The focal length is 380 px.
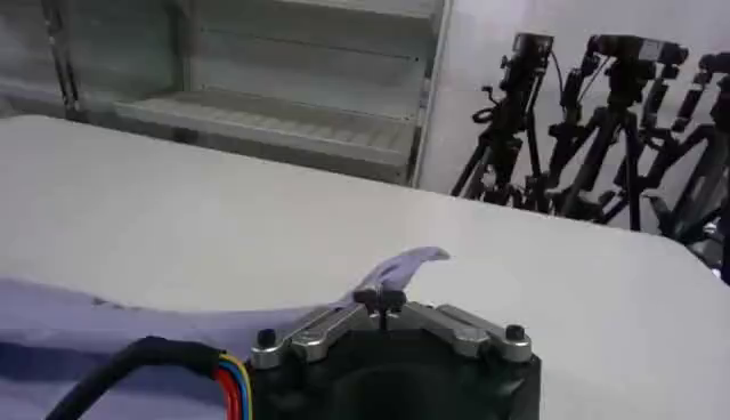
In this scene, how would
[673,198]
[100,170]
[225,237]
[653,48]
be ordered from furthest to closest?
[673,198], [653,48], [100,170], [225,237]

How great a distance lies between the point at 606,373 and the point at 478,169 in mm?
792

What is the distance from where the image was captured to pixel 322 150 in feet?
3.421

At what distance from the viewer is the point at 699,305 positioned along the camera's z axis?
42.8 cm

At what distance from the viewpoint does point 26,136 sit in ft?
2.102

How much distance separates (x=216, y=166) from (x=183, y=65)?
101.6cm

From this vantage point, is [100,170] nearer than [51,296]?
No

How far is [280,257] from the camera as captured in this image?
412mm

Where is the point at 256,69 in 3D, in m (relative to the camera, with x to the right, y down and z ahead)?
(-0.413, -0.538, 1.367)

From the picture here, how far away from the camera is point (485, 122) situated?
3.931 feet

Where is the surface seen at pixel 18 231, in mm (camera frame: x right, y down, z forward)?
(-371, 14, 396)

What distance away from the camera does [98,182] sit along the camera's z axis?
519 millimetres

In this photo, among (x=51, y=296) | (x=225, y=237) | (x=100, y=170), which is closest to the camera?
(x=51, y=296)

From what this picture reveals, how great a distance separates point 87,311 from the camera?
29.8cm

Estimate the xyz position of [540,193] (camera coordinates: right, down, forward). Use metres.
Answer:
(0.491, -0.069, 1.085)

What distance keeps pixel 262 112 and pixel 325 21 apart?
37.1 cm

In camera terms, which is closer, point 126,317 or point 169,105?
point 126,317

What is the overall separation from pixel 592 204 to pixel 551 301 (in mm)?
855

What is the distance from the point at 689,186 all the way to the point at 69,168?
4.607 ft

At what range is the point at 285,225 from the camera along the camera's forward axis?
472mm

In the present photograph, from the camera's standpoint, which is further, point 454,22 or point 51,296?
point 454,22

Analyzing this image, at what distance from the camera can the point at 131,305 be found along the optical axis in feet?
1.049

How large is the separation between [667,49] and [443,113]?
61.2 centimetres
